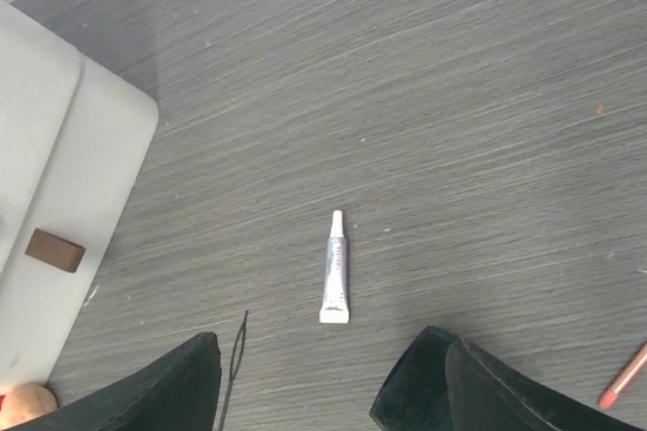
Is more or less of the sponge found on the photo's right half than on its left half? less
To bring the compact and the gripper together by moving only the compact, which way should it go in the camera view: right or left? left
Which half of the picture would contain the sponge, right or left, after a flip that keeps the left and right edges where they are? left
From the camera's view, does the compact add to the count of things on the gripper's right side? yes
